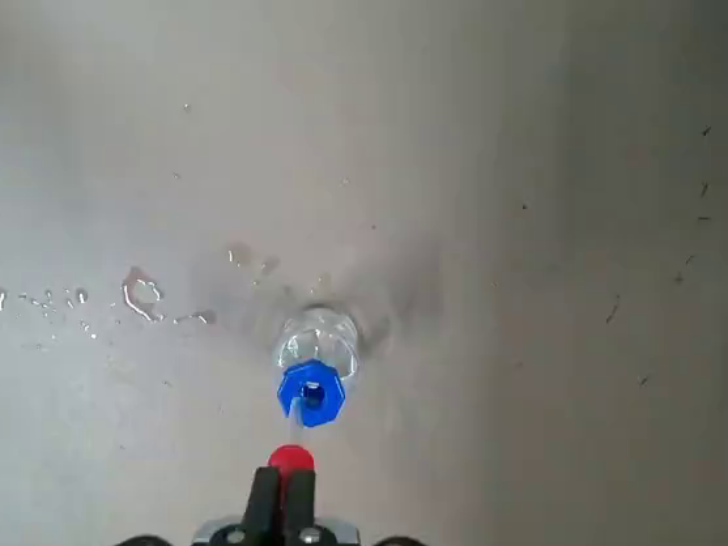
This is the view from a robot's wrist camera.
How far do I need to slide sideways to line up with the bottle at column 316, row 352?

0.009 m right

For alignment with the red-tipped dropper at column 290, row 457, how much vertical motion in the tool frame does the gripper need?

0.008 m up

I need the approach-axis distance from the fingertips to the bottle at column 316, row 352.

0.140 m

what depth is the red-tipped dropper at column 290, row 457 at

0.162 m

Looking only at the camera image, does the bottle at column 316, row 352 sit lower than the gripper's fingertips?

no

